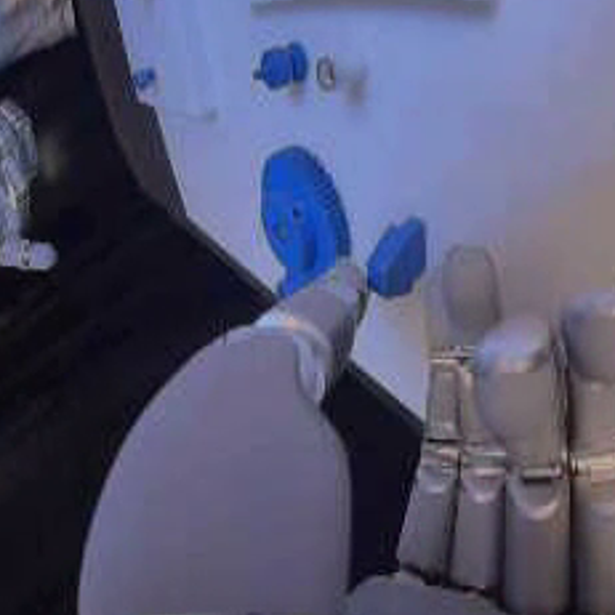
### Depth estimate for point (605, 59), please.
5.8 cm

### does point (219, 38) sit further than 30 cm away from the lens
no

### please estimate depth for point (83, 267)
105.8 cm

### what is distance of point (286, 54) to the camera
13.9 cm

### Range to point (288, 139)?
17.9 cm

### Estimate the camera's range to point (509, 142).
8.9 cm

